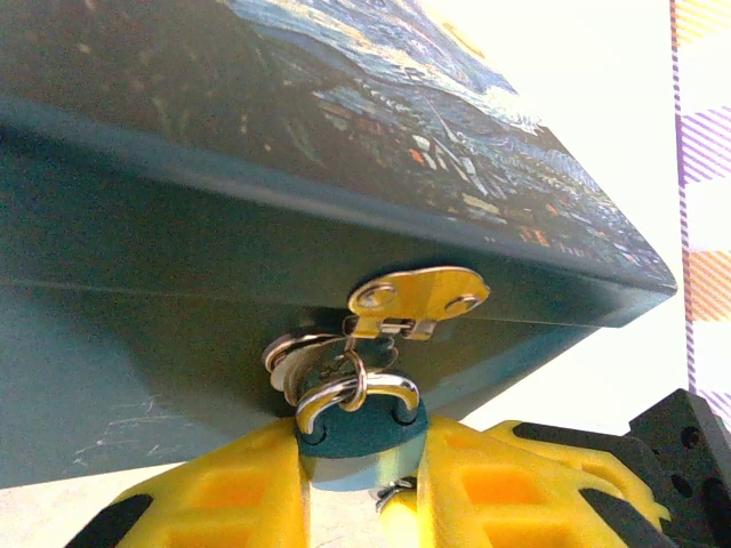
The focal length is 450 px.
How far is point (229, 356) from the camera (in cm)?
6.9
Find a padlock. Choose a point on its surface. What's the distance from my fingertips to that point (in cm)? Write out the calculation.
Where the fingertips would meet: pixel (362, 445), depth: about 9.3 cm
Padlock: pixel (367, 448), depth: about 7.5 cm
Forward = object depth - fingertip depth = 7.5 - 9.3 = -1.8 cm
Right of the fingertips: about 0.1 cm
Down from the fingertips: about -0.6 cm
Straight-line distance = sqrt(forward^2 + right^2 + down^2) = sqrt((-1.8)^2 + 0.1^2 + (-0.6)^2) = 1.9 cm
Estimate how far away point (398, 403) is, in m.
0.08
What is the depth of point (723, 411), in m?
0.55
